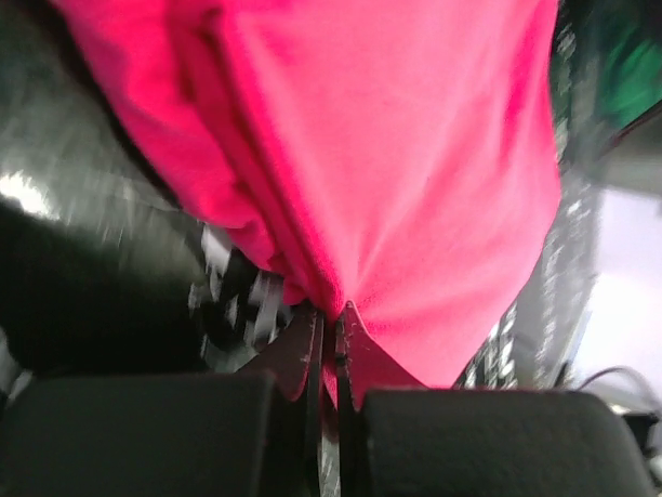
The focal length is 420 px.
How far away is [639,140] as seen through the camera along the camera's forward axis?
22.9cm

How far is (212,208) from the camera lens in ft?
0.352

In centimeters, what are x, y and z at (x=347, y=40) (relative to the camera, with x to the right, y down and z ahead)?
(0.5, -6.6, 13.4)

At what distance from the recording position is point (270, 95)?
4.23 inches

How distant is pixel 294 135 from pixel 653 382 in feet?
3.193

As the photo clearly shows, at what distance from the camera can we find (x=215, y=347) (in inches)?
4.86

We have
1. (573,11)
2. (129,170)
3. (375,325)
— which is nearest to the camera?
(129,170)

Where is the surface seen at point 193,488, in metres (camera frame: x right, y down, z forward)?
(-0.010, 0.017, 0.029)

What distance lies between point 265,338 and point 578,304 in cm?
66.3

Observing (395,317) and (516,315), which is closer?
(395,317)

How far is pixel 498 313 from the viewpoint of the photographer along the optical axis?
0.222 meters

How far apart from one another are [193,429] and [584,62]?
1.532 ft

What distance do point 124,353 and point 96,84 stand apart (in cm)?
6.1

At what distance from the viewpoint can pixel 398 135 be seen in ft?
0.512

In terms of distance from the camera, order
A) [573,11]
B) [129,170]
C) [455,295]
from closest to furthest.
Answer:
[129,170]
[455,295]
[573,11]

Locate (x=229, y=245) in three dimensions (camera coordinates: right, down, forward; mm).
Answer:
(-29, -1, 120)

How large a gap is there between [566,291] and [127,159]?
1.941ft

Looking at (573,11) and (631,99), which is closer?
(573,11)

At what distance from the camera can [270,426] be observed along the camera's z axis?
38 mm

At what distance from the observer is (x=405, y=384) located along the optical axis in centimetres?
8.0

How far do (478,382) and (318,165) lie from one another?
270 mm

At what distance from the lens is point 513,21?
0.703 feet

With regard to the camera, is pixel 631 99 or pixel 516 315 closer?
pixel 516 315
